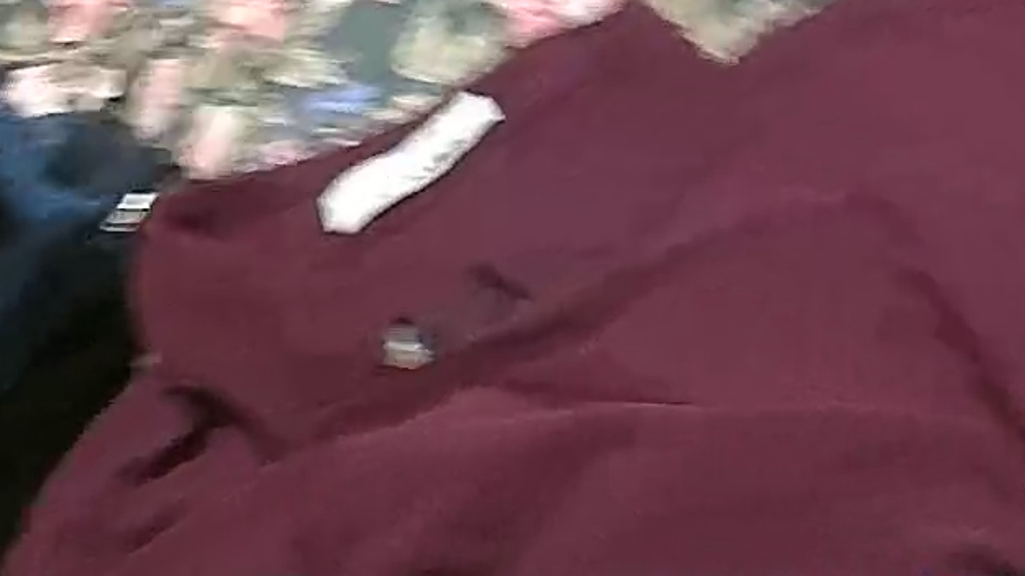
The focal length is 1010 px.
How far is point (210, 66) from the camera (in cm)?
39.8
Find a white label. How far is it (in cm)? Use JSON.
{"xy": [405, 160], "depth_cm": 32.2}
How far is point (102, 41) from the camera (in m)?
0.497
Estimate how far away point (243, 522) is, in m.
0.242
